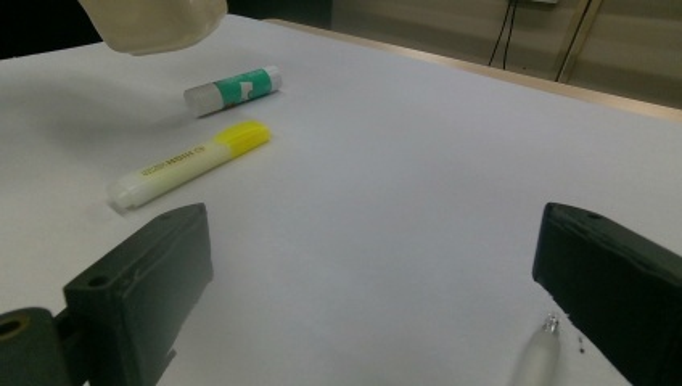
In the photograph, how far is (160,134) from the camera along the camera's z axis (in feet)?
0.973

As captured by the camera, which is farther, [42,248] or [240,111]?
[240,111]

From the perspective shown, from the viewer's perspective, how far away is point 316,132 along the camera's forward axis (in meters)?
0.300

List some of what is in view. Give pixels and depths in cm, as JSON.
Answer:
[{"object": "raised cup", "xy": [152, 23], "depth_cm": 23.6}, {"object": "marker", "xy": [190, 163], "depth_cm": 24.1}, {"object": "green-and-white stick", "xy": [234, 90], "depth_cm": 32.9}]

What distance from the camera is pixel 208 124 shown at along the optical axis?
1.019 ft

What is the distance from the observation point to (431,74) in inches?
16.14

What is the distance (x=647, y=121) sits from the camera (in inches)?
12.75

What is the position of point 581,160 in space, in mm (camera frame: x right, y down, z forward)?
(188, -25, 271)

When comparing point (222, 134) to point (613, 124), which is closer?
point (222, 134)

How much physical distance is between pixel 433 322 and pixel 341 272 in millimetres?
51

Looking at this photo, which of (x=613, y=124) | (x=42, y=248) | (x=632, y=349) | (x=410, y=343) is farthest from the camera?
(x=613, y=124)

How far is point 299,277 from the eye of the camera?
18.2 cm

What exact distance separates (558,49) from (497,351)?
141.0 cm

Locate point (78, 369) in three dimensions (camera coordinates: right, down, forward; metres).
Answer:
(-0.041, 0.028, 0.054)

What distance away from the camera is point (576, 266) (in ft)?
0.256

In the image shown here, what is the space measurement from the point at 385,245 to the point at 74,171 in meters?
0.232

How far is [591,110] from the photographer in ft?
1.117

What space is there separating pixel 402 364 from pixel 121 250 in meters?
0.122
